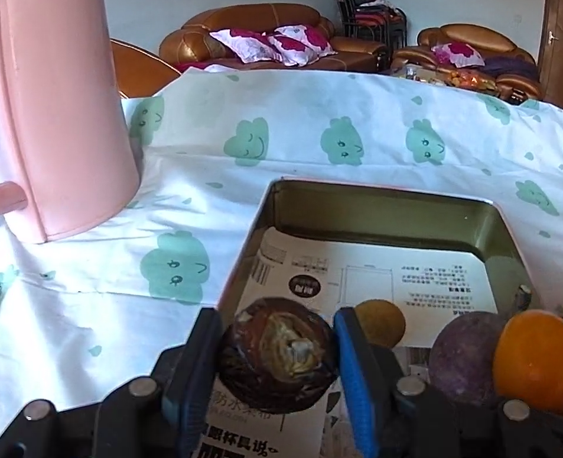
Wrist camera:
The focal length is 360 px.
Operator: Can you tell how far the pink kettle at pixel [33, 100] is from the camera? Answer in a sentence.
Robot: It's roughly 19.5 centimetres from the lens.
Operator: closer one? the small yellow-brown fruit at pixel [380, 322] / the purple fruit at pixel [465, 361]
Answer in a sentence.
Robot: The purple fruit is the nearer one.
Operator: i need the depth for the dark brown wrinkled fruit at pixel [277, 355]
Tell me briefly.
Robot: Maybe 9.8 centimetres.
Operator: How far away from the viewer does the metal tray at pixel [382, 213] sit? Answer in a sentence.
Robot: It's about 22.8 centimetres away.
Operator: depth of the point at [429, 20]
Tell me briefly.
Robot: About 352.1 centimetres.
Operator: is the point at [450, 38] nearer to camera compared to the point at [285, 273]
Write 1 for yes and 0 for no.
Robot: 0
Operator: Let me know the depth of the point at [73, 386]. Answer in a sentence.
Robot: I'd say 14.5 centimetres.
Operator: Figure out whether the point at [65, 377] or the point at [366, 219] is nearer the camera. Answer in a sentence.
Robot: The point at [65, 377] is closer.
